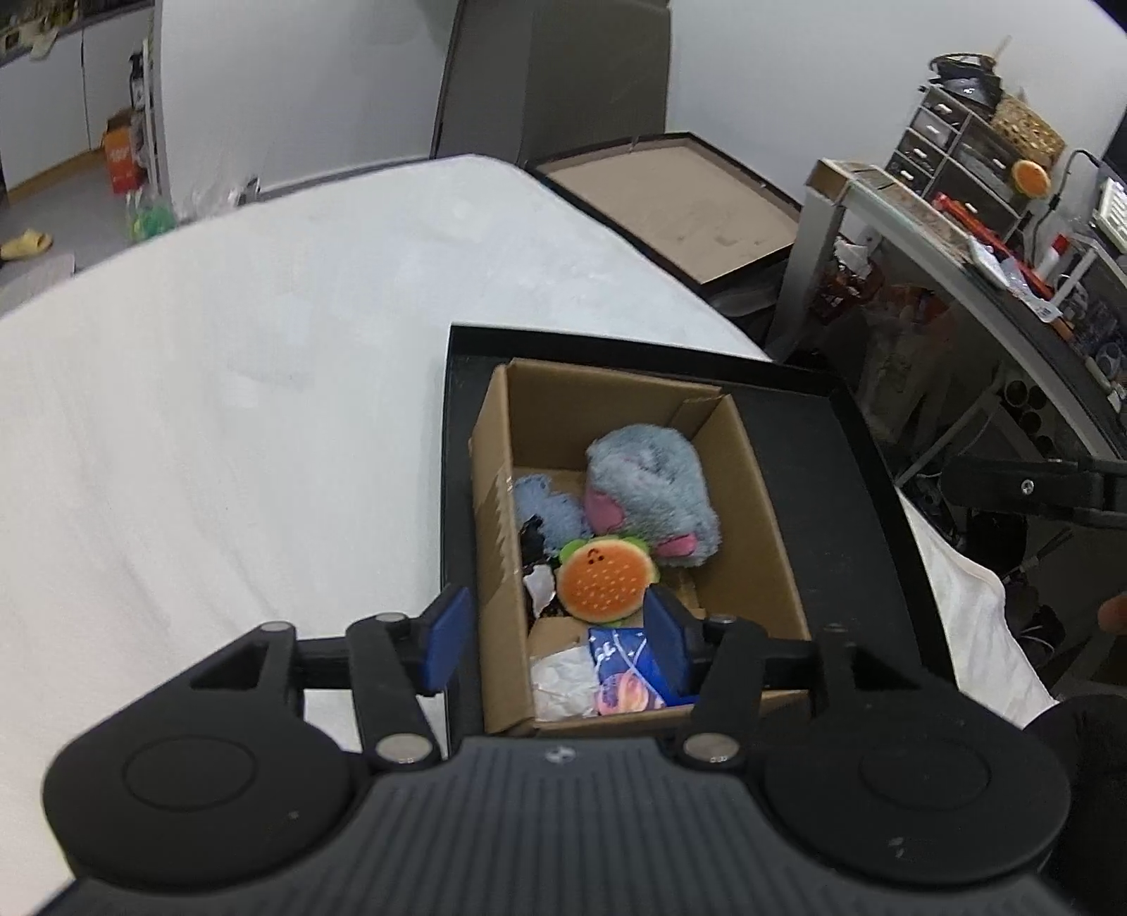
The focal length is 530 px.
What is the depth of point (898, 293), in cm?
69.6
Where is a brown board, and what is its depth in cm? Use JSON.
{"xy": [677, 205], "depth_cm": 75.0}
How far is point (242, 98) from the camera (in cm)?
98.4
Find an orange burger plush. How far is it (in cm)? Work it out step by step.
Pixel: (606, 578)
Edge pixels: (556, 582), (659, 577)
Apparent span = sqrt((659 - 556)**2 + (582 - 577)**2) = 103 px
Real span ~ 6.1 cm
Depth = focal length * real span / apparent span = 530 * 6.1 / 103 = 31.4 cm
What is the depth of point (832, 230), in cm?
49.6
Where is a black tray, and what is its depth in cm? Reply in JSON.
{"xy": [867, 494], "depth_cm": 46.5}
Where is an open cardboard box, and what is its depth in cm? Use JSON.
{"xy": [758, 508], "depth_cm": 29.6}
